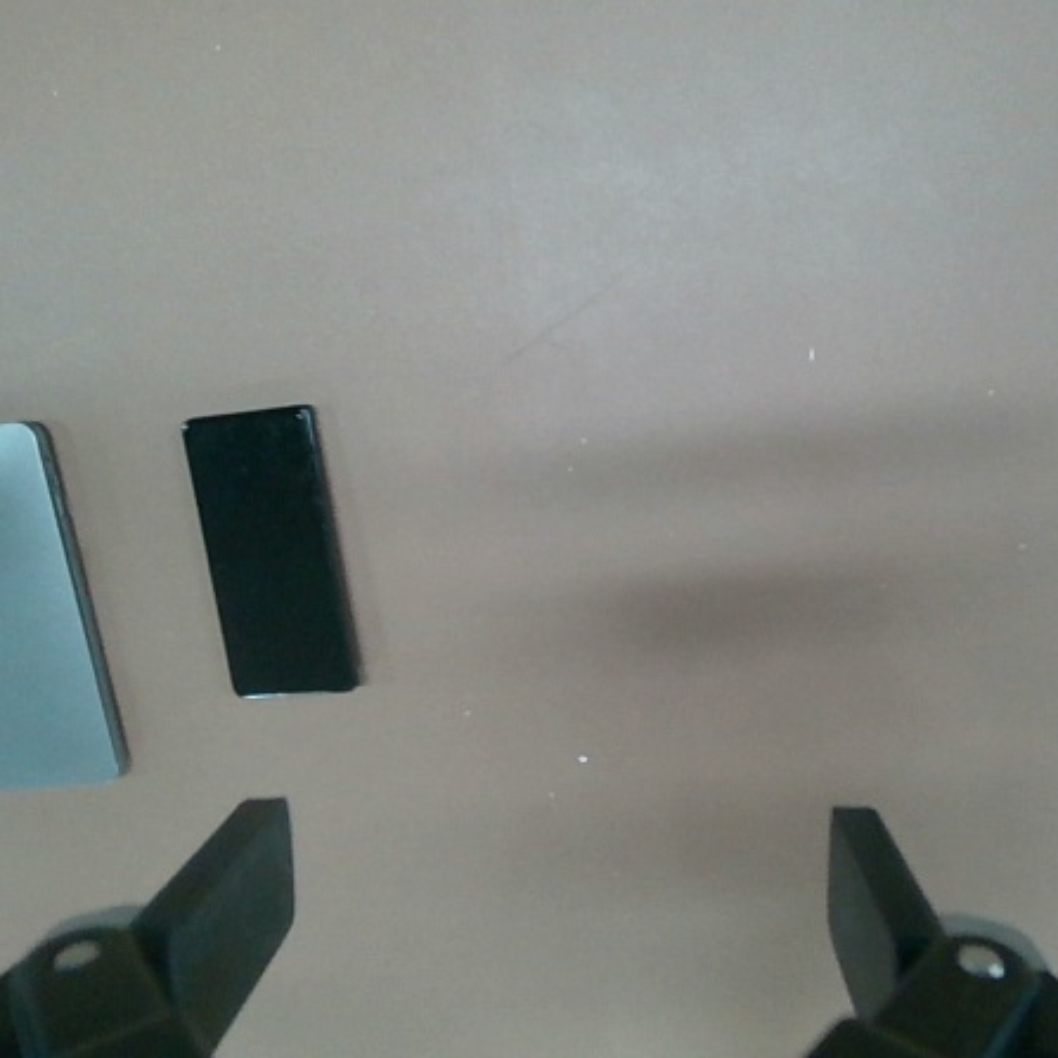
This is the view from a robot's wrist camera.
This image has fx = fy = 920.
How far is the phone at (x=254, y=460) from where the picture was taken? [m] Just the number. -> 0.486
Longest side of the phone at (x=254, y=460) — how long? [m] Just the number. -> 0.156
